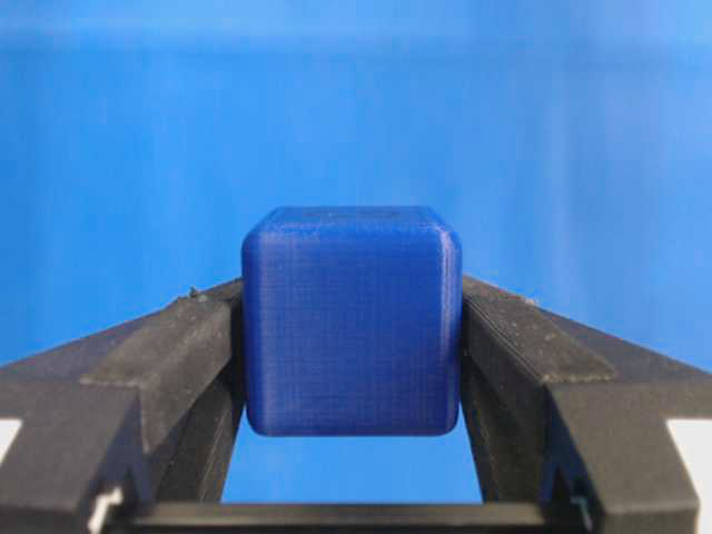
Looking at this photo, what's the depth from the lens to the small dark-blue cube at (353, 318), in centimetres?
13.1 cm
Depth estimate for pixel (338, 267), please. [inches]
5.1 in
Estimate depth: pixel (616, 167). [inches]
15.3 in
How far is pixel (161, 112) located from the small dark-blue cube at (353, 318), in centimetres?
28.9 cm
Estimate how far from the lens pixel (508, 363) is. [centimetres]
11.1 cm
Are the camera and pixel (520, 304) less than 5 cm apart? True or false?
false
